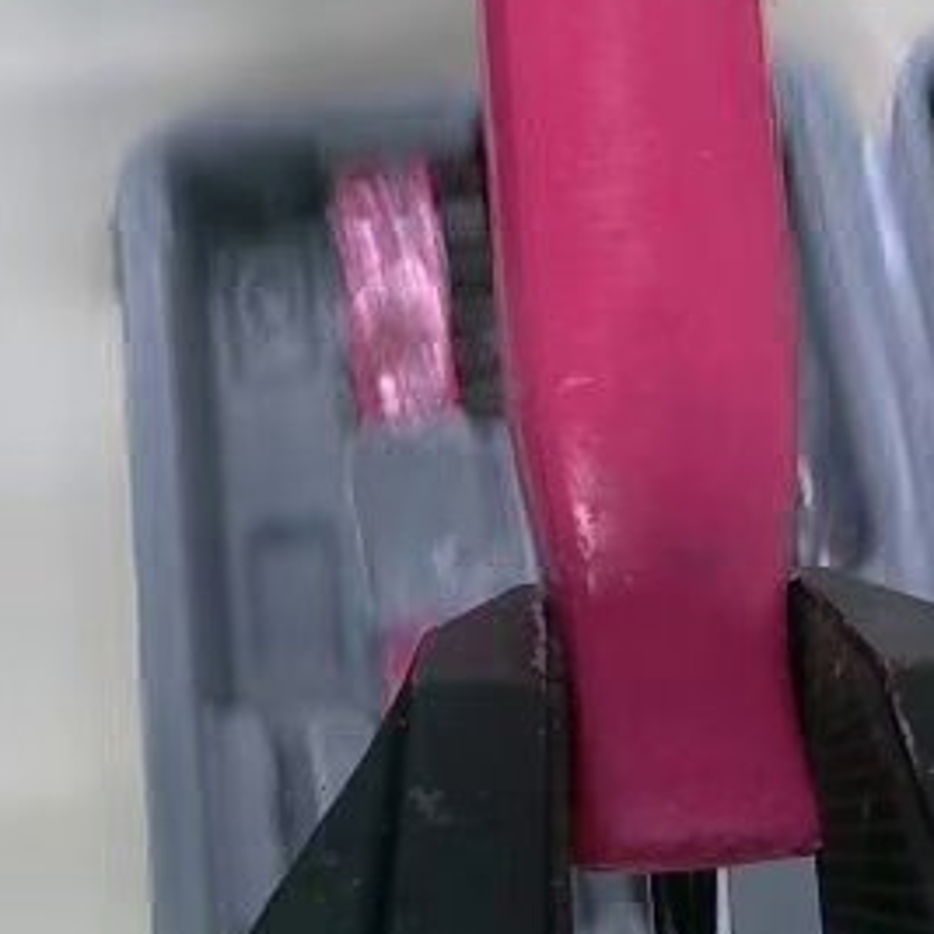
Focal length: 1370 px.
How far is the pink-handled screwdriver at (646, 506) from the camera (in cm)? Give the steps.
True size ≈ 1.8 cm
Endpoints: (529, 515), (790, 496)
Size in the image = sqrt((790 - 529)^2 + (515 - 496)^2) = 262 px
Distance = focal length * true size / size in the image = 1370 * 1.8 / 262 = 9.4 cm
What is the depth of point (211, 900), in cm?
19.1
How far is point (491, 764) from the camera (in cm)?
7.2
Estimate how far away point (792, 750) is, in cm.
9.2
